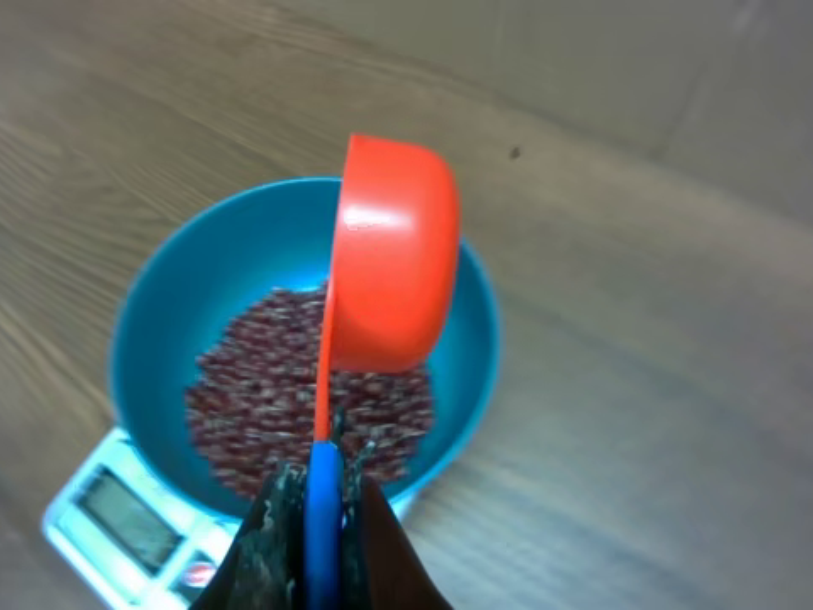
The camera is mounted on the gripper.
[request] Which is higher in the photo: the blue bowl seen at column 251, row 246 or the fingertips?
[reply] the blue bowl seen at column 251, row 246
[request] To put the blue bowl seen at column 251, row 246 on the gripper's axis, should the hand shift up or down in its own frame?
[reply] down
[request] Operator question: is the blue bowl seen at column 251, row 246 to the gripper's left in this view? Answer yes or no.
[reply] yes
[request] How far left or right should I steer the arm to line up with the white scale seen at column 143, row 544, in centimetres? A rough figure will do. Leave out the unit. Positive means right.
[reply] -10
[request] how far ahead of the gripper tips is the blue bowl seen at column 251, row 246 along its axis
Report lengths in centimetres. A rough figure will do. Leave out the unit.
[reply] 22
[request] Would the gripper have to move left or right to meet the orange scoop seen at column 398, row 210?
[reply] right
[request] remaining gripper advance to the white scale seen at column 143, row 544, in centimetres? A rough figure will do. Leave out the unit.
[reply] 13
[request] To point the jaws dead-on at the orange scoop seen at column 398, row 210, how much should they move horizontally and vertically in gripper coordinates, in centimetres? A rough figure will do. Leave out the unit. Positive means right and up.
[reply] (1, 4)
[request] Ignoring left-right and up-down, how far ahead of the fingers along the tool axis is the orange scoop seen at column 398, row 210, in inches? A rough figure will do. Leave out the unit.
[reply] 2
